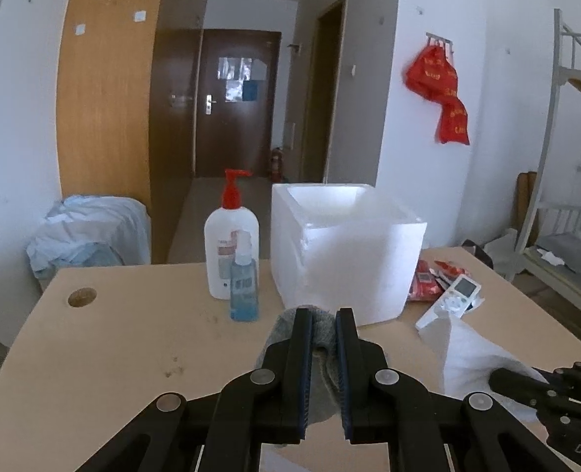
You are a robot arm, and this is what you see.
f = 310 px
Query: How far would I have to move to get from the small blue spray bottle located at (x=244, y=285) to the open white foam box located at (x=345, y=251) in a straight line? Round it. Don't use digits.
Result: six inches
Query: How far does the open white foam box located at (x=345, y=251) lie from the point of view of this shot? Round it. Don't use digits.
Result: fourteen inches
Query: How far does the camera sit from pixel (x=544, y=163)? Round it. Don't use digits.
Result: forty-four inches
Query: Ranking the grey sock located at (x=320, y=340) and the small blue spray bottle located at (x=244, y=285) by distance from the camera, which comes out farther?
Result: the small blue spray bottle
Query: What's the camera's distance to the white sock located at (x=464, y=350)? Round it. Don't use digits.
Result: six inches
Query: Find the distance between pixel (x=481, y=231) and the camera. Round it. Don't use digits.
Result: eighty inches
Query: Okay, pixel (x=400, y=101) versus pixel (x=307, y=12): which one's closer to the camera?
Result: pixel (x=400, y=101)
